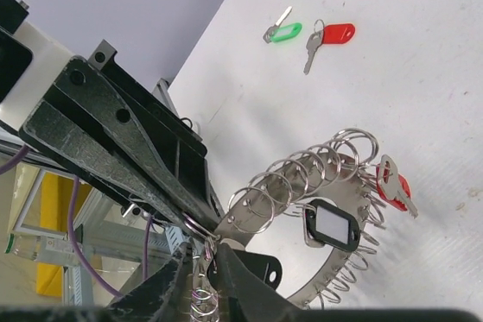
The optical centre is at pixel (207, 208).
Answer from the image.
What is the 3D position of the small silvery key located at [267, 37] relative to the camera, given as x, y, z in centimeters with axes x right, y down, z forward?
(8.5, -24.4, 47.5)
